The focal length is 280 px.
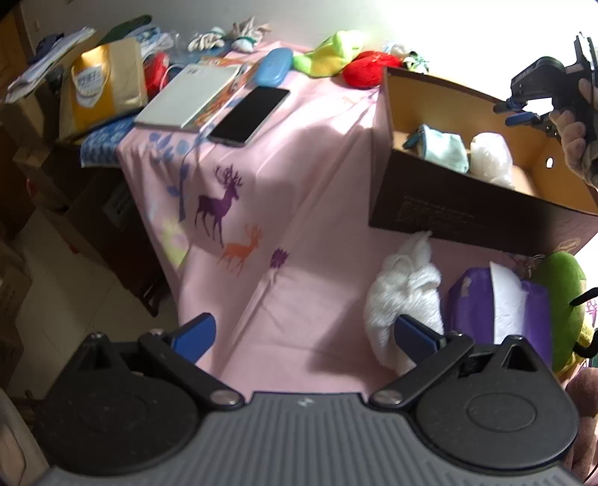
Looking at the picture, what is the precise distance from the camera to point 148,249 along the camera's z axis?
39.11 inches

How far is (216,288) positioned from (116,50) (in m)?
0.592

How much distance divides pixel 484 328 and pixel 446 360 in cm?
13.8

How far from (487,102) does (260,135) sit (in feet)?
1.174

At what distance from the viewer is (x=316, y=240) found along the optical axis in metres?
0.294

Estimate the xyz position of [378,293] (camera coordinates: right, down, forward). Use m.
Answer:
(0.055, 0.036, 0.212)

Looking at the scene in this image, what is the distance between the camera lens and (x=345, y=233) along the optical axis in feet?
0.977

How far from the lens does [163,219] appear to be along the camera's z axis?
0.431 m

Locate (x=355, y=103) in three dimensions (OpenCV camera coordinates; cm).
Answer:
(8.6, -26.8, 46.2)

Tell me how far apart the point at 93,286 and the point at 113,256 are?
32.8 cm

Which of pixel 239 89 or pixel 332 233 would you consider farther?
pixel 239 89

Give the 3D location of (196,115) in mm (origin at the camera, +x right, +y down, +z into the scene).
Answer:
(-207, -246, 444)

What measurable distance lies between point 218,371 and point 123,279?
94.5 centimetres

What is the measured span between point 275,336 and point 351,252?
0.376 feet

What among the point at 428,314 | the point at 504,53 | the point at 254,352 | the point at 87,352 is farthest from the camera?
the point at 504,53

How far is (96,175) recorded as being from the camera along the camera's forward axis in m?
0.794

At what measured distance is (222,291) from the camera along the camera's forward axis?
1.150ft

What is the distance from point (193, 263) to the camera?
1.298 feet

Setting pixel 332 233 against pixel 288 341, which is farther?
pixel 332 233

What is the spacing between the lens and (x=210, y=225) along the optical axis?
1.309ft

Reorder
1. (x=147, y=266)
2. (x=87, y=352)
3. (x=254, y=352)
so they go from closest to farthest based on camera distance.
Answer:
(x=87, y=352)
(x=254, y=352)
(x=147, y=266)

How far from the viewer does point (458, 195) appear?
220 millimetres
